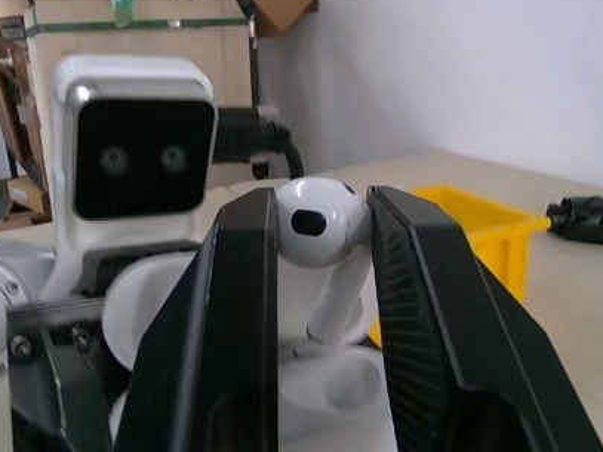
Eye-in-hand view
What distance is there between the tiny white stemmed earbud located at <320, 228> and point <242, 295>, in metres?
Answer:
0.031 m
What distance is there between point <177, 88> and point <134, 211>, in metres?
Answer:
0.042 m
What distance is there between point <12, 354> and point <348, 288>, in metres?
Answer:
0.091 m
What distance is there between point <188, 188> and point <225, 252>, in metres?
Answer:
0.120 m
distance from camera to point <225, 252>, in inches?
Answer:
2.9 in
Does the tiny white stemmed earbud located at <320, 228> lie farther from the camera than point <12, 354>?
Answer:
nope
